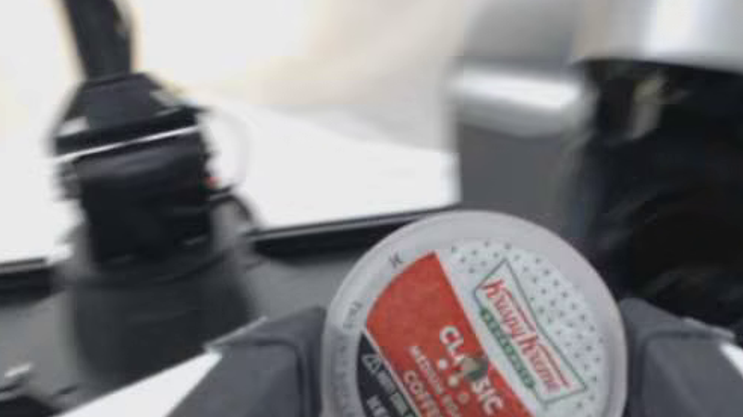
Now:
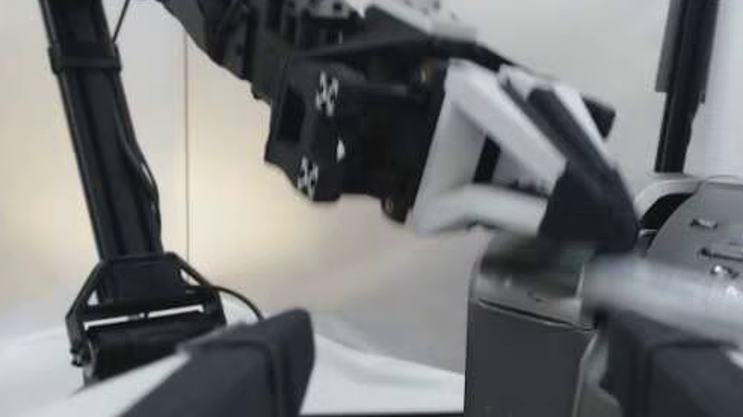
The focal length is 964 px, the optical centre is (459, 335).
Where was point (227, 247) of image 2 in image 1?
[216, 45]
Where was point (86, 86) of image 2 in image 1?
out of view
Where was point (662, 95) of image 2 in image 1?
out of view
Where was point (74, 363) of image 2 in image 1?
[59, 202]
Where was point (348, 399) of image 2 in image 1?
[362, 198]
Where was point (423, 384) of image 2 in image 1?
[439, 173]
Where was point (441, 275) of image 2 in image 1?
[447, 52]
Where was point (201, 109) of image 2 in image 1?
out of view
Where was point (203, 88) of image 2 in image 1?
out of view
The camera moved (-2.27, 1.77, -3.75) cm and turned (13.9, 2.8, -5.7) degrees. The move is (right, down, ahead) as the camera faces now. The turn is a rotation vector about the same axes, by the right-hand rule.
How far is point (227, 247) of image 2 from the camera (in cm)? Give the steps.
Same point in image 1: (216, 45)
Lens distortion: small
Without the rotation = (216, 45) rotated by (-13.9, -2.8, 5.7) degrees = (195, 261)
Parallax in x = 195 − 227 = -32 px
Pixels from centre = 195 − 459 = -264 px
Depth = (focal length × move right − pixels from centre × move ahead) ÷ parallax = (964 × (-2.27) − (-264) × (-3.75)) ÷ (-32) = (-2188.28 − 990) ÷ (-32) = -3178.28 ÷ (-32) = 99.3 cm
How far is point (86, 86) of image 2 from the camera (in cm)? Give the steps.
Same point in image 1: out of view, so can't triangulate
Depth ≈ 60.4 cm
